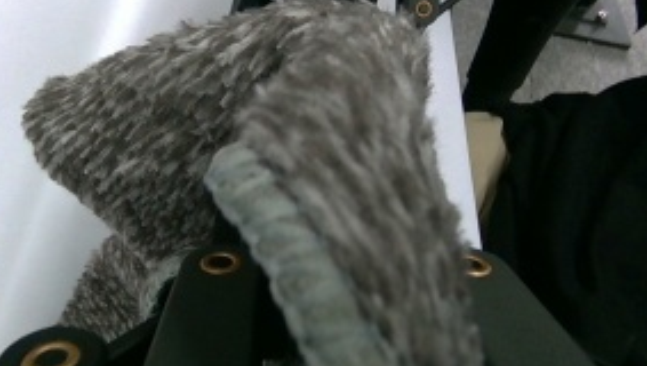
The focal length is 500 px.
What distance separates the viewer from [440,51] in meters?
0.305

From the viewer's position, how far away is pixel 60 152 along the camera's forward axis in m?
0.112

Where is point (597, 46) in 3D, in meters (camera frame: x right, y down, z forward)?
(0.704, -0.354, 1.337)

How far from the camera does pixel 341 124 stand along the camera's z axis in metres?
0.070

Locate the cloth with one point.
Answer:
[289,140]

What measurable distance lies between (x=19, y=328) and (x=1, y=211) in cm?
5.3

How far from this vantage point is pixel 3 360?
5.9 centimetres

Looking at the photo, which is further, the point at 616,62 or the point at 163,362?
the point at 616,62

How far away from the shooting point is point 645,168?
34.3 cm

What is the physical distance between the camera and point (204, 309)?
70mm

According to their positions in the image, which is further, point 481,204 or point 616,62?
point 616,62

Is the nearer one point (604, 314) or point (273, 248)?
point (273, 248)

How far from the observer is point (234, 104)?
0.093 meters

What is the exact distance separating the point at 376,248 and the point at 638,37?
5.261ft

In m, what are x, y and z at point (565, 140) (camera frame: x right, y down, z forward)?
(0.175, -0.032, 0.381)

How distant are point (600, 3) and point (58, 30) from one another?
1499 millimetres

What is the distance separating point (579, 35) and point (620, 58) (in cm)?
11.8

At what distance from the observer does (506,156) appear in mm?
402
